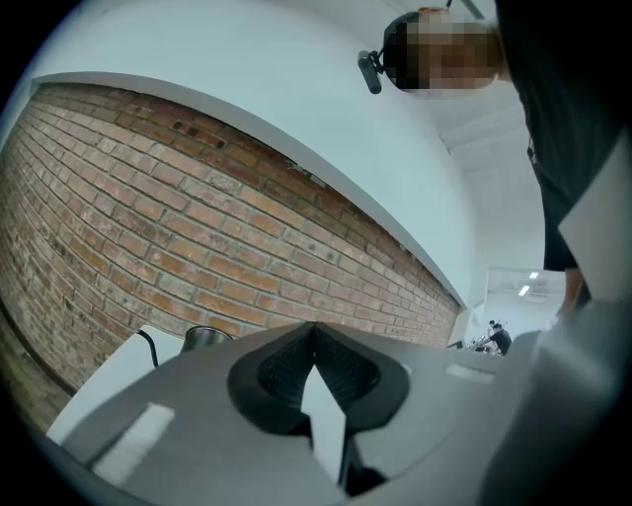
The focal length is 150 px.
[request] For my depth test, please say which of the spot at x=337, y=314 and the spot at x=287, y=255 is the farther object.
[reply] spot at x=337, y=314
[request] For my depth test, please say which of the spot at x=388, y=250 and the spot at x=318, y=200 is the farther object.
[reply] spot at x=388, y=250
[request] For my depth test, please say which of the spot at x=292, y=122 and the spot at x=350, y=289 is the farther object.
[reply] spot at x=350, y=289
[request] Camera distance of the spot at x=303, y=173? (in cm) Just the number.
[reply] 50.5
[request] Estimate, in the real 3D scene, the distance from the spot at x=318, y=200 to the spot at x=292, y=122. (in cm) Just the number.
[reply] 27.2
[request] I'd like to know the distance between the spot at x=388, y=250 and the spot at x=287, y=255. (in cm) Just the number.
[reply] 52.0
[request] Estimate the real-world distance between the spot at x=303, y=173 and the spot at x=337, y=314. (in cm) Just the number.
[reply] 56.4
